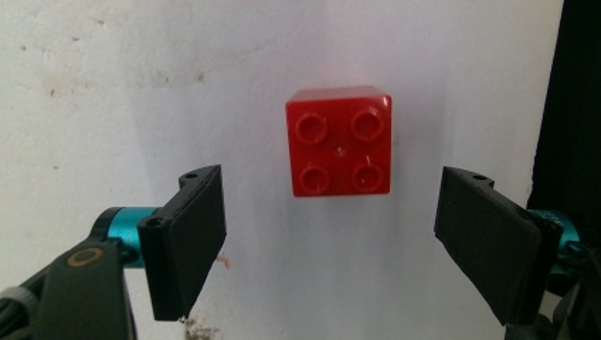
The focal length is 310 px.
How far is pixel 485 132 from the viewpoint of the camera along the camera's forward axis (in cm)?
12.7

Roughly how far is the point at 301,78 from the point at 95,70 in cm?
9.1

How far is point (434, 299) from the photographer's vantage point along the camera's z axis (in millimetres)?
155

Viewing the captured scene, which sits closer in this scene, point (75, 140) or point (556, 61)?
point (556, 61)

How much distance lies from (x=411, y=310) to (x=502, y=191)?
75 mm

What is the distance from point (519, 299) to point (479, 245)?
0.052 feet

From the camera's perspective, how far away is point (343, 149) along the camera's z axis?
9.5 centimetres

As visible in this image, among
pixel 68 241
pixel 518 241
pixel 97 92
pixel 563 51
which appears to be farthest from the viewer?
pixel 68 241

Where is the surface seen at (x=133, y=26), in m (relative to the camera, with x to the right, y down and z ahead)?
(-0.069, -0.060, 0.127)

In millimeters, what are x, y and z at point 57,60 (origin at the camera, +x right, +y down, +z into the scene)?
(-107, -49, 135)

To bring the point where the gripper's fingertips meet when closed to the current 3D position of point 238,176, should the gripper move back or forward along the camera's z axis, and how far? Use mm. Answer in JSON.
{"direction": "forward", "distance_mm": 30}

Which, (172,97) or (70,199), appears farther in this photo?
(70,199)

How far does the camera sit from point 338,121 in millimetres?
92

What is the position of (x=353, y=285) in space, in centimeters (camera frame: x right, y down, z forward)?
(2.7, 5.9, 15.7)

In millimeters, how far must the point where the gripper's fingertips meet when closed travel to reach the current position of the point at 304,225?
41

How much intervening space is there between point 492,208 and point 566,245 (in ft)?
0.06

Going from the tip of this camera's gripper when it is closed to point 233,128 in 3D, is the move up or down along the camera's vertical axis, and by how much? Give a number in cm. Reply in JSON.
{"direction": "up", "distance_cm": 2.6}

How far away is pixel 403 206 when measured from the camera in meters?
0.14

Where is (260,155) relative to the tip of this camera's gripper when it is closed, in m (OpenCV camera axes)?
(-0.028, -0.014, 0.026)

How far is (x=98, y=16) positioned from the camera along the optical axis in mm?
127

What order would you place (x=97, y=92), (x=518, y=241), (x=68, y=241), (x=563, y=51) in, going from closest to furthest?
(x=518, y=241) → (x=563, y=51) → (x=97, y=92) → (x=68, y=241)

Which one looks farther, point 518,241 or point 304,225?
point 304,225

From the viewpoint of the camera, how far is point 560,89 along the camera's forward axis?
0.389 feet

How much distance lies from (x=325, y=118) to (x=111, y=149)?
11.2cm

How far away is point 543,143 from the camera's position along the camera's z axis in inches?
4.95

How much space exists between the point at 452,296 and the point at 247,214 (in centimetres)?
11.1

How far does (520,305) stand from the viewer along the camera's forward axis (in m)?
0.07
